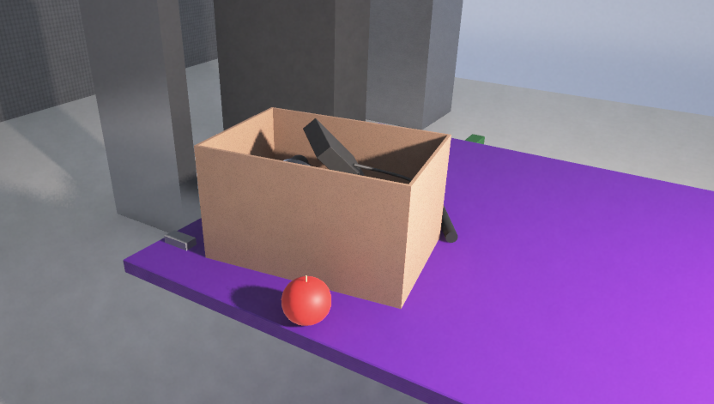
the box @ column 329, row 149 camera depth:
36.5 in.
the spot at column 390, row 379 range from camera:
30.1 in.
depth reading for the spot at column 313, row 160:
44.9 in.
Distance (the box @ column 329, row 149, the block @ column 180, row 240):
13.7 in.
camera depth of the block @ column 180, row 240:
40.6 in.
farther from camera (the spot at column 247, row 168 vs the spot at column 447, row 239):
The spot at column 447, row 239.
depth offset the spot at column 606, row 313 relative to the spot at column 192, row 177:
-58.8 in.
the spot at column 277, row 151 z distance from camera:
45.8 in.
